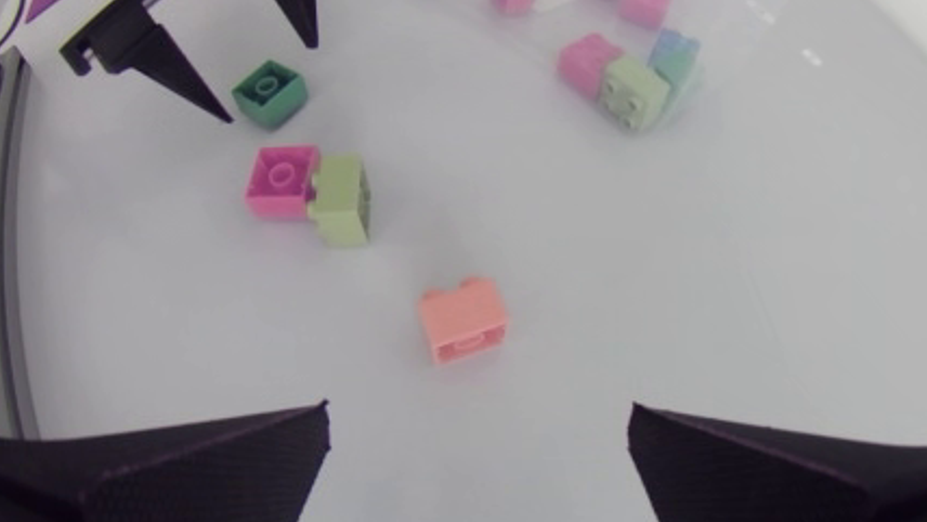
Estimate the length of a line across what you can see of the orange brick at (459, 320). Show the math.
True size ≈ 3.2 cm
Edge pixels: (425, 331), (504, 306)
Size in pixels = √((504 − 425)² + (331 − 306)²) = 83 px
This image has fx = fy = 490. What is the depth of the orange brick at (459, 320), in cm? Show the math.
Distance from the camera = focal length × true size ÷ size in pixels = 490 × 3.2 ÷ 83 = 18.9 cm
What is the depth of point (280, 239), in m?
0.229
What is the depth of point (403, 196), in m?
0.240
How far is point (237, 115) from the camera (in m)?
0.260
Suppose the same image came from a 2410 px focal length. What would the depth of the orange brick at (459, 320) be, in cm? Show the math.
Distance from the camera = focal length × true size ÷ size in pixels = 2410 × 3.2 ÷ 83 = 92.9 cm
